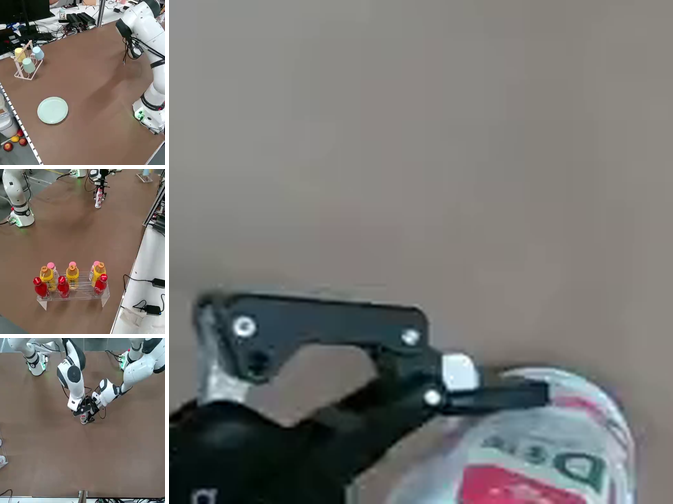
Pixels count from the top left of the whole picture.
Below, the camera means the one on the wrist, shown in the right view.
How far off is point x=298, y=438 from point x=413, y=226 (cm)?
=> 12.8cm.
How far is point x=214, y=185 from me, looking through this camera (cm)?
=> 39.4cm.
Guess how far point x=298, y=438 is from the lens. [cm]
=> 26.7cm.
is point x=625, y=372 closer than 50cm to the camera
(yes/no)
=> Yes.
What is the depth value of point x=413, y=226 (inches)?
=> 14.8in.
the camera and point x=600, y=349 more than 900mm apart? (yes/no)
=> No.
